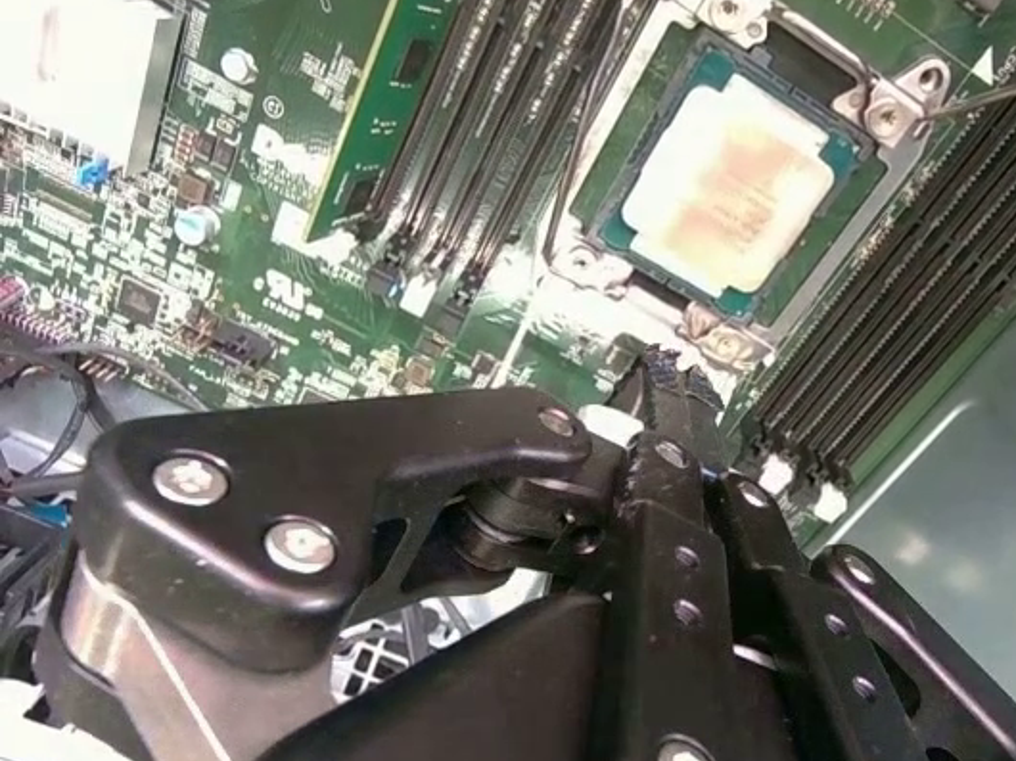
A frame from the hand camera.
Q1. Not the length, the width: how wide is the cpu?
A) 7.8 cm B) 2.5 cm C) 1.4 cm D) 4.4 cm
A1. D

